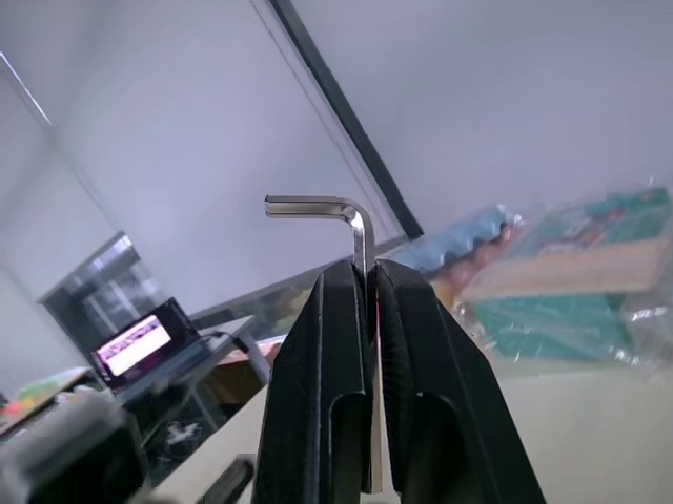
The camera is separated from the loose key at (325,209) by 11.0 centimeters.
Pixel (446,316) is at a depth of 7.4 centimeters.
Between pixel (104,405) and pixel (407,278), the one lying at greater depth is pixel (104,405).
